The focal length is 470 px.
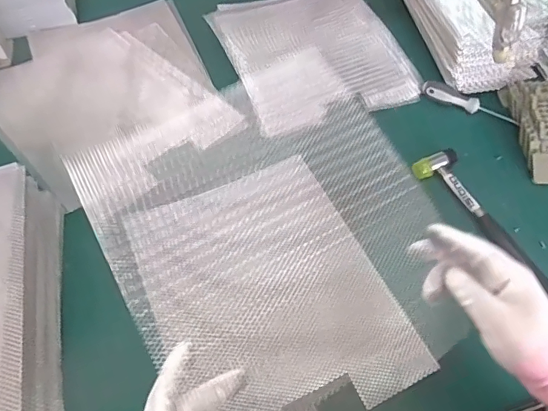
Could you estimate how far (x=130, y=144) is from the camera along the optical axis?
69.3 cm

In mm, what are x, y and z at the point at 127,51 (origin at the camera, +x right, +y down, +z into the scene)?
(-248, -261, 806)

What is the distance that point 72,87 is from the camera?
0.77 metres

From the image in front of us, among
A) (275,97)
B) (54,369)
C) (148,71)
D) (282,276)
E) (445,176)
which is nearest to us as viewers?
(282,276)

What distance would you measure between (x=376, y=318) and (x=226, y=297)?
0.16 meters

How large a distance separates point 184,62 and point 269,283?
0.48 m

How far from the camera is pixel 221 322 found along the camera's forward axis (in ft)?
1.41

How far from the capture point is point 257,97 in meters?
0.70

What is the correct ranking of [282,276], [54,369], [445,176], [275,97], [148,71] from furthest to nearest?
[148,71] → [275,97] → [445,176] → [54,369] → [282,276]

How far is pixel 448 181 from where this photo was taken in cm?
60.6

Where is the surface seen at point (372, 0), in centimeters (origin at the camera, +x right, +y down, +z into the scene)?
(24.9, -51.9, 115.5)

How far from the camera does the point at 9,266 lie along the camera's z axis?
485 millimetres

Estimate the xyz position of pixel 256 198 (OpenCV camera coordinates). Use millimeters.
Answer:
(-16, -6, 434)

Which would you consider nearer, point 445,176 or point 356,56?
point 445,176

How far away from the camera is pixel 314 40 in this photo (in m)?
0.78

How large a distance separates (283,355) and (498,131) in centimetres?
45.5

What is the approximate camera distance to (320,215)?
456 mm

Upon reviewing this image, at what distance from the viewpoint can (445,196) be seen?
1.973 feet

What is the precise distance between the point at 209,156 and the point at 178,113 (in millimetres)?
99

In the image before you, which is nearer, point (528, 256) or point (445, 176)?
point (528, 256)

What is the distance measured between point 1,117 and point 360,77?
536mm

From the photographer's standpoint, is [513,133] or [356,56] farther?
[356,56]

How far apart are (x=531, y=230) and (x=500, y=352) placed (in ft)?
0.84
